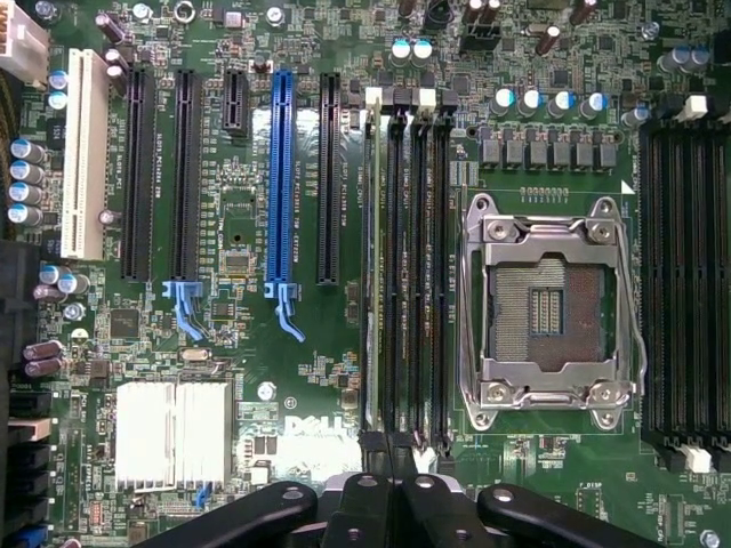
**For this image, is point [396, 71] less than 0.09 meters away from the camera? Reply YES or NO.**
NO

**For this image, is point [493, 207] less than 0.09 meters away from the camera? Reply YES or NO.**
NO

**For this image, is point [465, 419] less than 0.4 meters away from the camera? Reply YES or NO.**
YES

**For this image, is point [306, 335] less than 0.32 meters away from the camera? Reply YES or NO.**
YES

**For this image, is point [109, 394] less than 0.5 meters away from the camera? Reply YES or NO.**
YES

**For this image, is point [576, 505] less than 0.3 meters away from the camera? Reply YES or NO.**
YES

